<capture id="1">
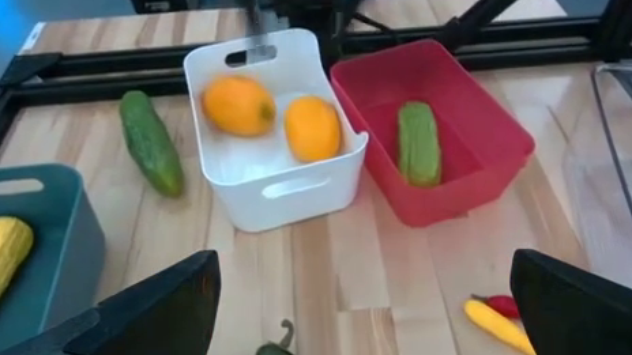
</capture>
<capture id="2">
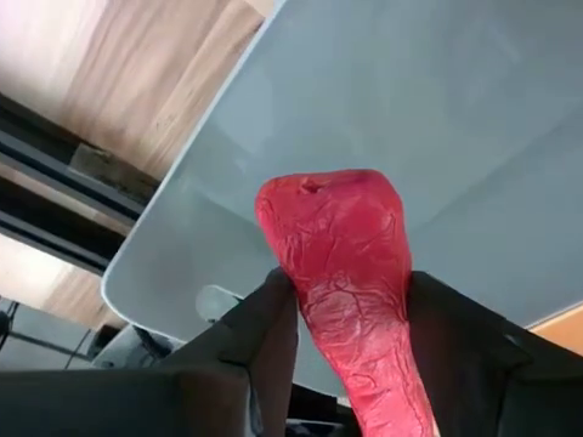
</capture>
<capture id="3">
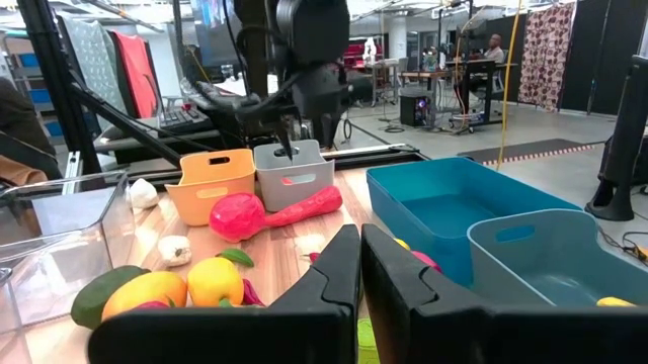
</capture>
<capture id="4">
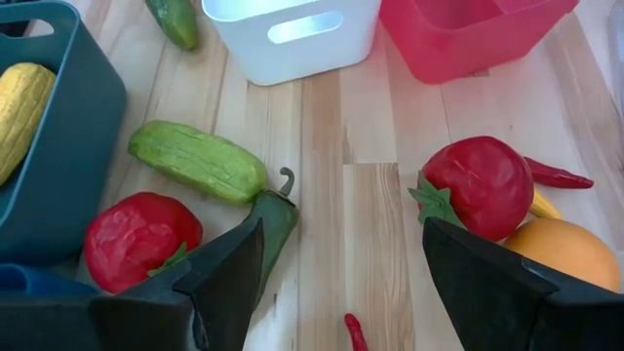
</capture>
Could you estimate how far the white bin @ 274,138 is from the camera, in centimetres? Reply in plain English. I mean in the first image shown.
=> The white bin @ 274,138 sits about 48.0 cm away.
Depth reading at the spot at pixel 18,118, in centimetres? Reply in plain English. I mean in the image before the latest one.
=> It's roughly 113.0 cm from the lens.
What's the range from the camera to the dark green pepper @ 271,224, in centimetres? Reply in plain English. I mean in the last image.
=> The dark green pepper @ 271,224 sits about 21.0 cm away.
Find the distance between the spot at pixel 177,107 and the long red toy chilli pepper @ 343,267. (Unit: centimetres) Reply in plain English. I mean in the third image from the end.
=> My estimate is 12.9 cm.
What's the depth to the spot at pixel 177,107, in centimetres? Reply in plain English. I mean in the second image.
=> It's 18.8 cm away.
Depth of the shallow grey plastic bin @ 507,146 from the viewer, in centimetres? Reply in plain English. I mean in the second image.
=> I'd say 18.2 cm.
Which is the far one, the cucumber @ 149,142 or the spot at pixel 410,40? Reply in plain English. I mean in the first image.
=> The spot at pixel 410,40.
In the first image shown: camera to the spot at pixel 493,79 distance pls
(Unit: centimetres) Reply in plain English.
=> I'd estimate 53.8 cm.
